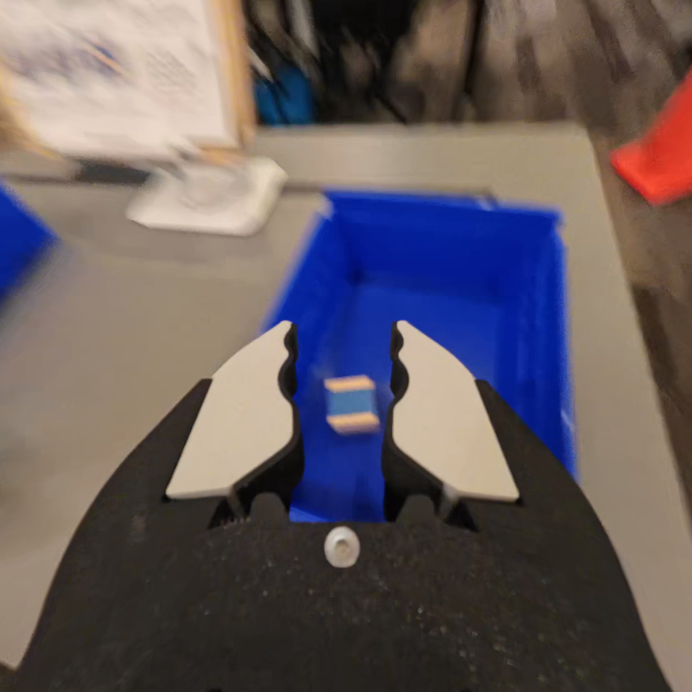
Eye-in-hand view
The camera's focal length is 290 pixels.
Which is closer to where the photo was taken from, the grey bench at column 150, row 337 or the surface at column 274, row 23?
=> the grey bench at column 150, row 337
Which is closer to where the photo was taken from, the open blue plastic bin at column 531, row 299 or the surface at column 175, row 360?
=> the open blue plastic bin at column 531, row 299
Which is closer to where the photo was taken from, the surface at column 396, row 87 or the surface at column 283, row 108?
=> the surface at column 283, row 108
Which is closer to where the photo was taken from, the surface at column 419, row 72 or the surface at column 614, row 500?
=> the surface at column 614, row 500
